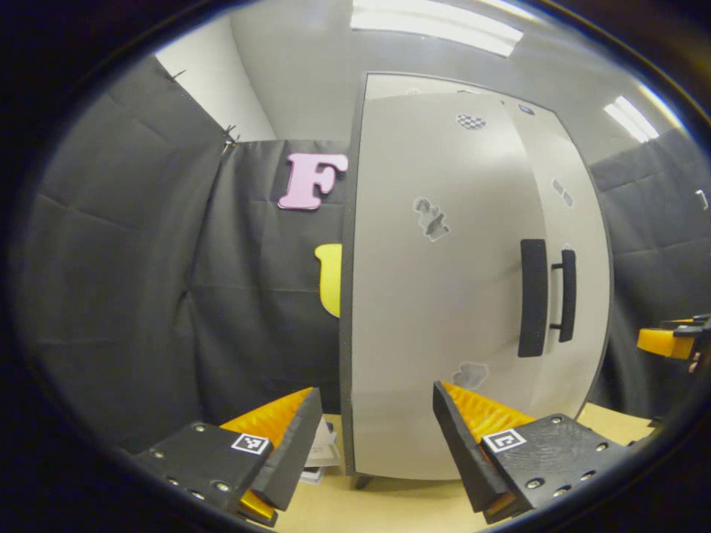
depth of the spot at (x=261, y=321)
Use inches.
18.3 in from the camera.

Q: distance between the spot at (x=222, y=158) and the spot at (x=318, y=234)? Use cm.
Somewhere around 39.1 cm.

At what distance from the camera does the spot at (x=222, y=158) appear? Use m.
Somewhere near 0.522 m.

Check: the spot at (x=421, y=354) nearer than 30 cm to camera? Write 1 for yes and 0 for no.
1

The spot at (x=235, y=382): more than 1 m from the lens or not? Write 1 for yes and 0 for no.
0

